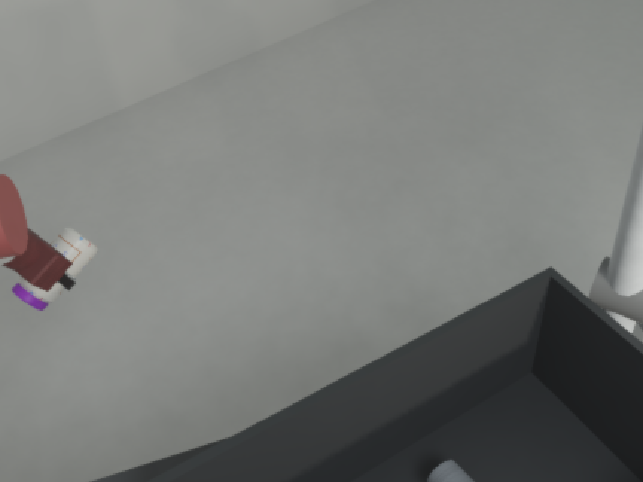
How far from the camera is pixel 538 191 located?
2.793 metres

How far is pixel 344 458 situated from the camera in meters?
0.936

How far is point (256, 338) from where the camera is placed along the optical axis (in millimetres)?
2342

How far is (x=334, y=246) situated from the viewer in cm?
264.4

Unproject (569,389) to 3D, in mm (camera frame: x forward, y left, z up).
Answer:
(1009, -368, -220)

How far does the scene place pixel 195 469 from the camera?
0.781 metres

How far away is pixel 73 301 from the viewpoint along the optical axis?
8.336 ft

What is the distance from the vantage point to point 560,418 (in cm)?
102.1

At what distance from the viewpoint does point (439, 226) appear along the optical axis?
2678 mm

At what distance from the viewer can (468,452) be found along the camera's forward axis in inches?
39.20
